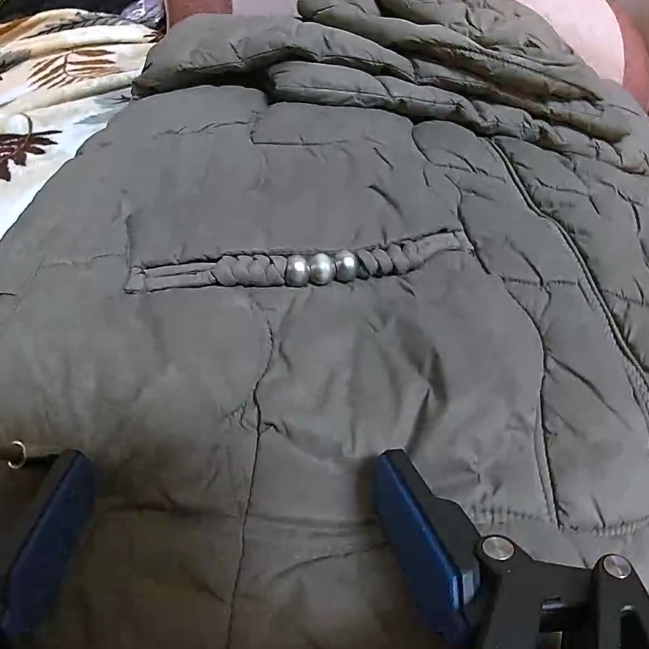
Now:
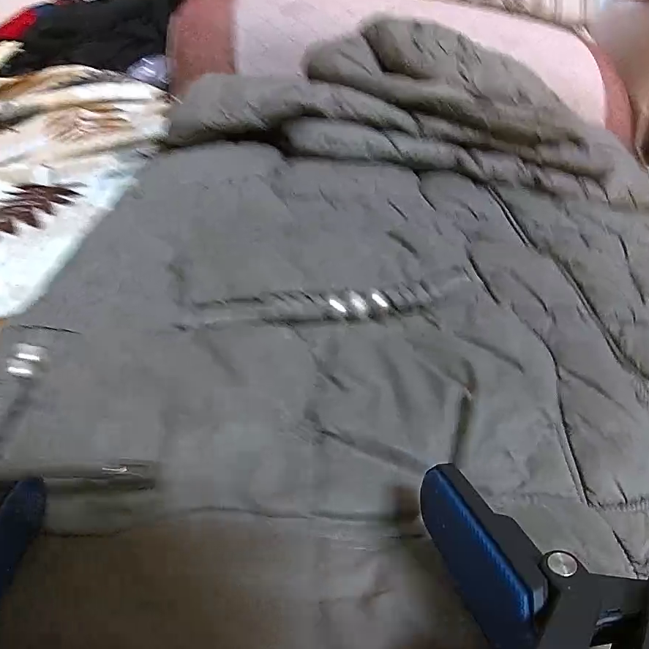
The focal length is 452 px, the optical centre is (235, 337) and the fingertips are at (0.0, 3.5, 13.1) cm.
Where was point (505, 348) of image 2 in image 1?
[487, 329]
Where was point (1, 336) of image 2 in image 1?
out of view
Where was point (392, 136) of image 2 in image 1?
[386, 81]
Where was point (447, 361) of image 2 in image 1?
[414, 344]
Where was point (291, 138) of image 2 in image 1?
[276, 81]
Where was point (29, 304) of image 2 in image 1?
out of view
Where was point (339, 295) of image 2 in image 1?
[306, 256]
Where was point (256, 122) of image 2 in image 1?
[237, 63]
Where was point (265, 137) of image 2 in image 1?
[250, 80]
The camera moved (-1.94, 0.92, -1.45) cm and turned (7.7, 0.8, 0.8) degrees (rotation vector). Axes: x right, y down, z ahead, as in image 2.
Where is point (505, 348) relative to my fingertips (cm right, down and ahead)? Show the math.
Match in image 1: (487, 329)
Lens distortion: too large to triangulate
Depth ≈ 14.8 cm
Right of the camera ≈ 10.2 cm
Down from the camera ≈ 0.4 cm
Offset = (right, down, depth) - fingertips = (10.2, 0.4, 14.8) - (0.0, 3.5, 13.1) = (10.2, -3.1, 1.7) cm
Between the fingers? no
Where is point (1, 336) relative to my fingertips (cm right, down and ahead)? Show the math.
Match in image 1: out of view, so can't triangulate
Depth ≈ 16.3 cm
Right of the camera ≈ -9.3 cm
Down from the camera ≈ 0.0 cm
Offset = (right, down, depth) - fingertips = (-9.3, 0.0, 16.3) - (0.0, 3.5, 13.1) = (-9.3, -3.5, 3.2) cm
Between the fingers? no
